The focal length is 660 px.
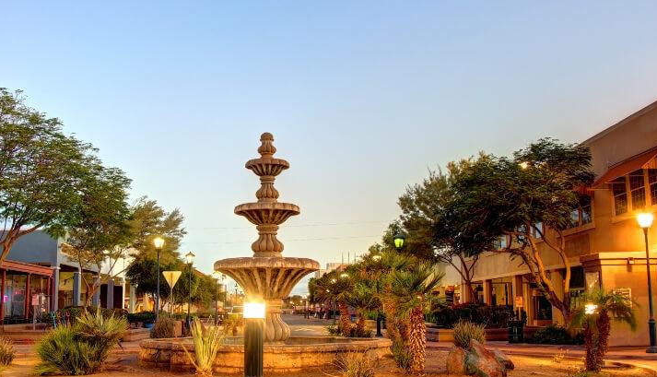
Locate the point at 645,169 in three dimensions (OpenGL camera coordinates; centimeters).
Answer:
(1158, 68, -2539)

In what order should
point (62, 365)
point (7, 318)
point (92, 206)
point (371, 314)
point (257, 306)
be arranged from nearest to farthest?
point (257, 306) → point (62, 365) → point (92, 206) → point (7, 318) → point (371, 314)

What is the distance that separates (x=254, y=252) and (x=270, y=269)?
6.03 feet

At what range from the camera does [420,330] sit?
1318cm

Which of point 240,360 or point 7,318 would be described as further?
point 7,318

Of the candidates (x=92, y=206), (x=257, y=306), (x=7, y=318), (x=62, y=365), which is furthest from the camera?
(x=7, y=318)

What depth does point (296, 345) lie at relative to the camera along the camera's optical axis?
13782 millimetres

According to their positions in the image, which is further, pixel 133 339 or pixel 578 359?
pixel 133 339

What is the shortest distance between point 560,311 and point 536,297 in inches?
403

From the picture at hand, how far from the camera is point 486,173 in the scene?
1137 inches

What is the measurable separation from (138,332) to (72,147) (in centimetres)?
1060

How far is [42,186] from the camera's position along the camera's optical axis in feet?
78.9

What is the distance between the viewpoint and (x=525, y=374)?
543 inches

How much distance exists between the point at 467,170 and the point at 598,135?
569 centimetres

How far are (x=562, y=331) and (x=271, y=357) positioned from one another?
16.8 meters

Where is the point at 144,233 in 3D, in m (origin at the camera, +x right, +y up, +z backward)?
(-12.97, -3.18, -45.68)

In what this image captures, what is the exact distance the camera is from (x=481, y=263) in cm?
4894

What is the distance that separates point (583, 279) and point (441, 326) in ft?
24.3

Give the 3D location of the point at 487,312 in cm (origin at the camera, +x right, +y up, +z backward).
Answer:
(780, -611, -3316)

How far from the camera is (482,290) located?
52.6 meters

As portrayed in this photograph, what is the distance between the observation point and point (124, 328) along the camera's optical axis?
45.8ft

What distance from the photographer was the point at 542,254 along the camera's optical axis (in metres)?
35.4

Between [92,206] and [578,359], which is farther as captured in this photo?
[92,206]
